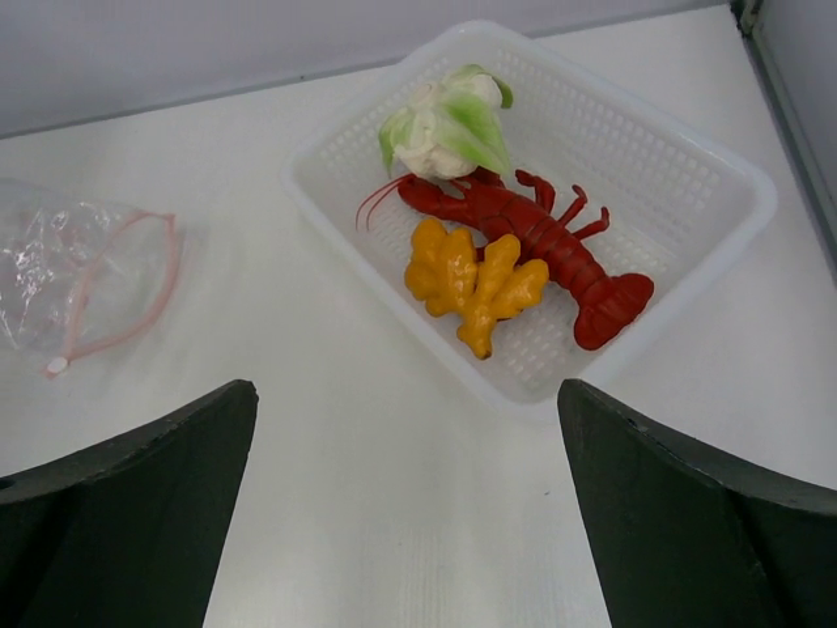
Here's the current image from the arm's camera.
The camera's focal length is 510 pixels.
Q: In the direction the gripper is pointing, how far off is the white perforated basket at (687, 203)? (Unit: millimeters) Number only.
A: 262
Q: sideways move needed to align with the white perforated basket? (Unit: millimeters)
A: right: 227
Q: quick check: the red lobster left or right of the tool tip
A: right
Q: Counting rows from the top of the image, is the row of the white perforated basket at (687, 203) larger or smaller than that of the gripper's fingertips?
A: smaller
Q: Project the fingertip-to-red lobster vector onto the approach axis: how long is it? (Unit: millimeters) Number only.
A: 284
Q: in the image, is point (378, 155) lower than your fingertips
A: no
